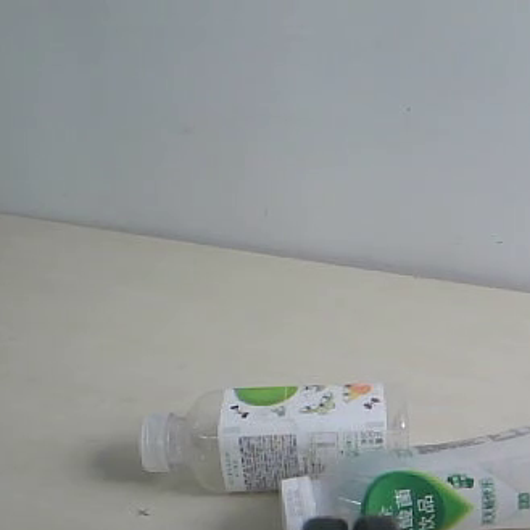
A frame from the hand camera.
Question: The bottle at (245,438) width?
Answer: 2.8 inches.

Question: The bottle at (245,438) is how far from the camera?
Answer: 20.6 inches.

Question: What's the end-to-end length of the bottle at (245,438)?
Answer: 7.2 inches.

